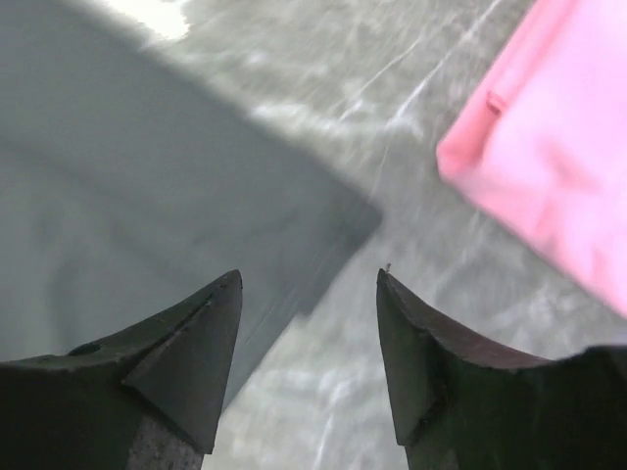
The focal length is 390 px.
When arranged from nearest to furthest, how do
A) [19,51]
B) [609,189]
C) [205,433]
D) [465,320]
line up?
1. [205,433]
2. [19,51]
3. [609,189]
4. [465,320]

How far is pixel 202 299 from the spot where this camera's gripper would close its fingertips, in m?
0.05

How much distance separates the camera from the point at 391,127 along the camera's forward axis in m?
0.22

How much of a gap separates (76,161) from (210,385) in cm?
16.2

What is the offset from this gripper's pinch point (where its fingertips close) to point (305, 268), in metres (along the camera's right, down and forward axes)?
(-0.005, 0.004, 0.098)

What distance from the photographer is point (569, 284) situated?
0.923 feet

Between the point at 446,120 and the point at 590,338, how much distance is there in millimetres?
220

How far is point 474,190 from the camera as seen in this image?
226 millimetres

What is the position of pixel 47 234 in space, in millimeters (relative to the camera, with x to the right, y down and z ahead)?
(-156, 1, 217)

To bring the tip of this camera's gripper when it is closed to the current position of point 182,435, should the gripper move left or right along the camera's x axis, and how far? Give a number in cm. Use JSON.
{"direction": "left", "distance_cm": 2.7}

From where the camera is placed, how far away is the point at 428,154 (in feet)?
0.76

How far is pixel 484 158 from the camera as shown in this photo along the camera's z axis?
0.666 ft

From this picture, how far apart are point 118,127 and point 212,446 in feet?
0.55

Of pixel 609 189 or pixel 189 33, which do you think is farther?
pixel 609 189

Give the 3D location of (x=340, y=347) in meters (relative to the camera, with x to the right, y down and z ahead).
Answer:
(0.014, 0.081, 0.273)

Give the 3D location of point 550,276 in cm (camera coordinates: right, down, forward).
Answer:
(16.5, 3.1, 27.6)

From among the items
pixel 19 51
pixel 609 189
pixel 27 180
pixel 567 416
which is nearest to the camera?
pixel 567 416

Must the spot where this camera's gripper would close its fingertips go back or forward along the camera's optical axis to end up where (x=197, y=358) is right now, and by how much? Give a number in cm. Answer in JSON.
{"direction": "back", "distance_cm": 5.2}

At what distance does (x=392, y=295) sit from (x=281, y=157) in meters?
0.13

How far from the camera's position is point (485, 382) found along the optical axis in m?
0.05

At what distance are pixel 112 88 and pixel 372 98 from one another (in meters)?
0.14

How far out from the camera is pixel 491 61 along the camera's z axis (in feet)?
0.71

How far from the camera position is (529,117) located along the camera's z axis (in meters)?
0.20

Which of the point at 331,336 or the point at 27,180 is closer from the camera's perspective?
the point at 27,180

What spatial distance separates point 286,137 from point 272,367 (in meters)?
0.16

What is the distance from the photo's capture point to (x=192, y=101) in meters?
0.20

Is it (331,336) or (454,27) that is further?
(331,336)
